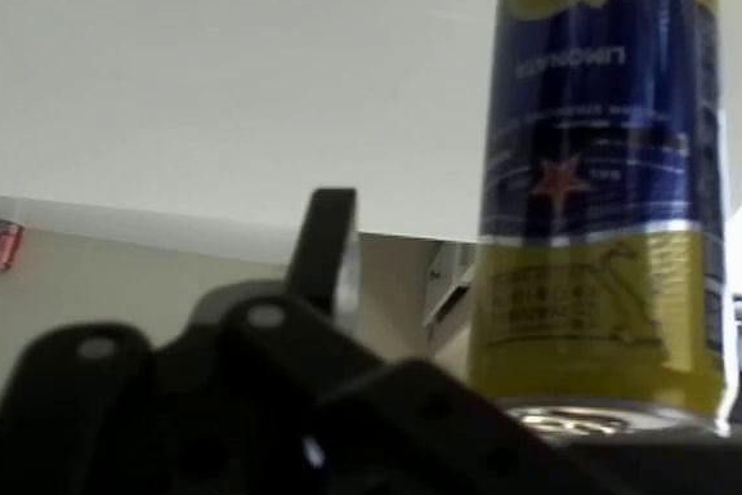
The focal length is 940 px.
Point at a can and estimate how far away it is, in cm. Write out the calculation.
Pixel: (606, 107)
Opposite edges: (487, 131), (721, 136)
Apparent span = √((721 - 487)² + (136 - 131)²) = 234 px
Physical span ≈ 5.5 cm
Depth = focal length · physical span / apparent span = 940 · 5.5 / 234 = 22.1 cm
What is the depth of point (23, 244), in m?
2.298
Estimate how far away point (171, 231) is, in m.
2.303
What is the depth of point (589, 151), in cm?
21.1
